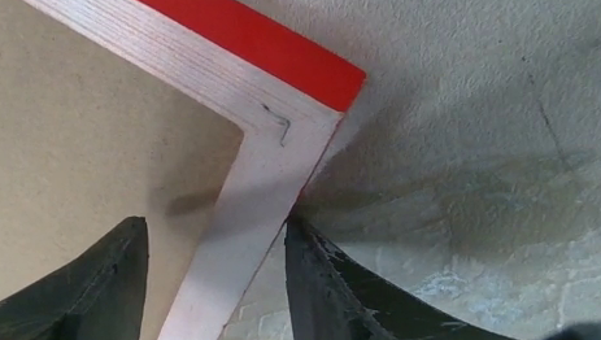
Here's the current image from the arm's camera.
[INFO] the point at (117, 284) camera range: 3.7 inches
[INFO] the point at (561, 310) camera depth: 5.5 inches
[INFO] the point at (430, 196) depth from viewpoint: 5.3 inches
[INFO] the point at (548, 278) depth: 5.3 inches
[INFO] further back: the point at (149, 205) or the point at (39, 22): the point at (149, 205)
